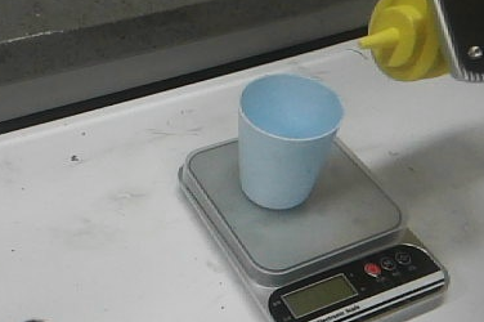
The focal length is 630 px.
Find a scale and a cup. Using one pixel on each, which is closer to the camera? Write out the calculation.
Scale: pixel (341, 219), depth ≈ 48.9 cm
Cup: pixel (290, 142), depth ≈ 42.6 cm
Comparison: 42.6 < 48.9
Closer: cup
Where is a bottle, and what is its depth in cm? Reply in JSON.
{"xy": [400, 39], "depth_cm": 40.1}
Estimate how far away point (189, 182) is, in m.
0.52
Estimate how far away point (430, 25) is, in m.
0.39
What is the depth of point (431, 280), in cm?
47.2
